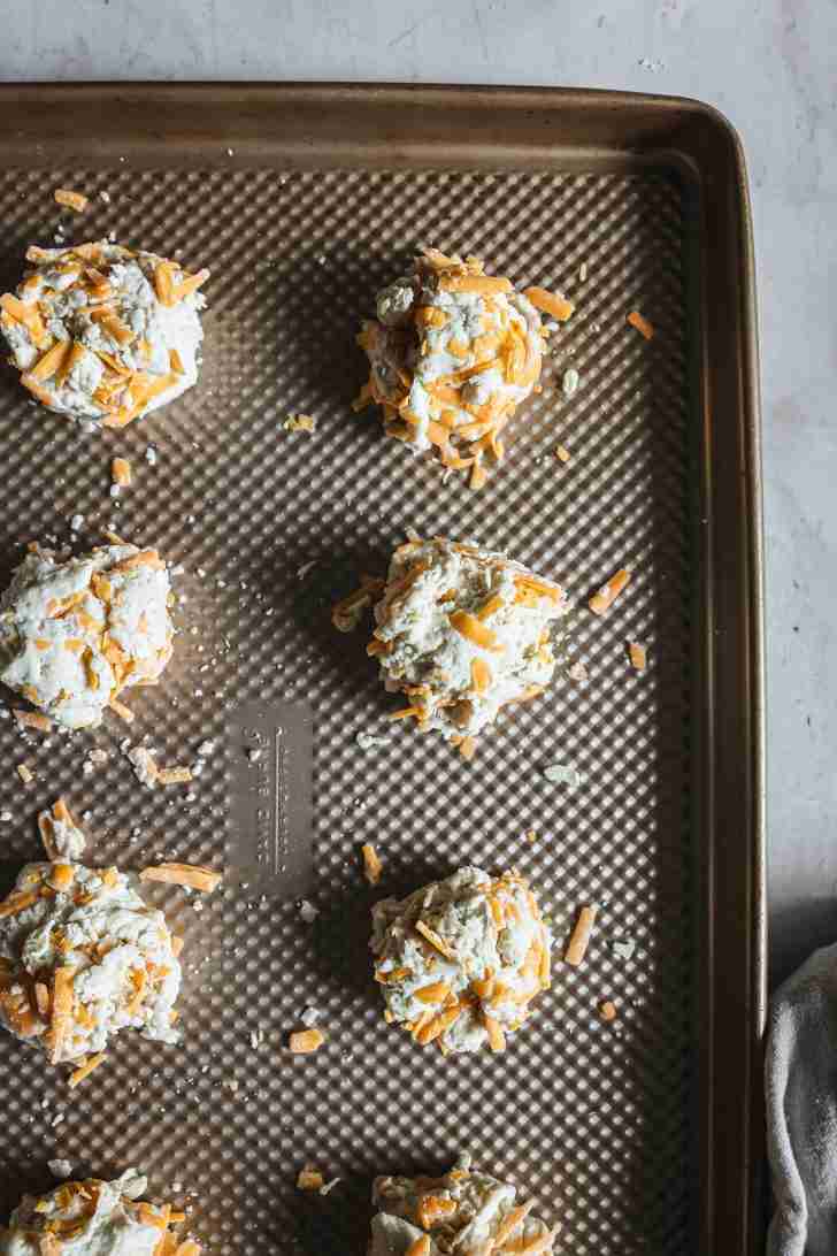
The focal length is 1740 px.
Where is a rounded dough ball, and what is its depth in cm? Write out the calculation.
Location: (452, 359)
Opposite edges: (452, 257), (475, 488)
Apparent size = √((475 − 452)² + (488 − 257)²) = 232 px
Real size ≈ 6.6 cm
Distance from the camera = focal length × real size / apparent size = 1740 × 6.6 / 232 = 49.5 cm
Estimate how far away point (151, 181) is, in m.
0.52
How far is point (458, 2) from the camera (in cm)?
53.3
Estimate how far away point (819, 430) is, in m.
0.54
